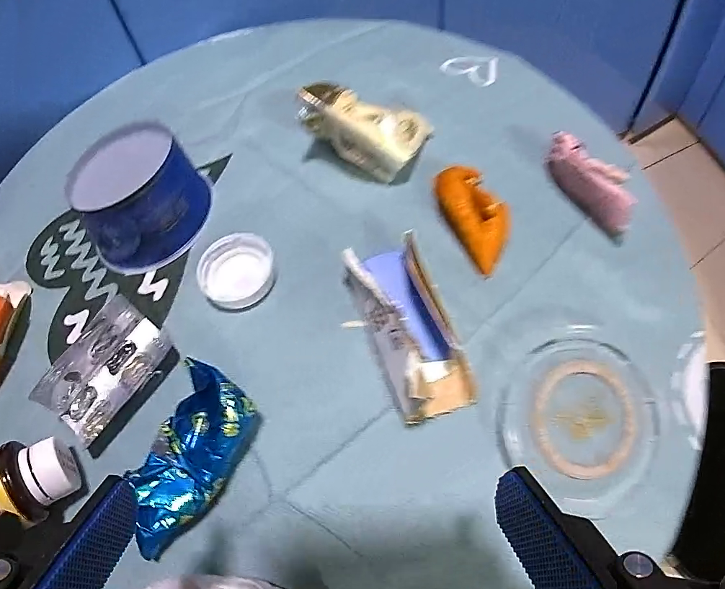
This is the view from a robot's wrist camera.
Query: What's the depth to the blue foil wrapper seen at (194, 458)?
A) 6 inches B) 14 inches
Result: A
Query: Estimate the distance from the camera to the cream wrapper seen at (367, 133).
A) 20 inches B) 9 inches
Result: B
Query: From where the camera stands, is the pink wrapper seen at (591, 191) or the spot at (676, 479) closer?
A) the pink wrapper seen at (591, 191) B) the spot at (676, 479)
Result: B
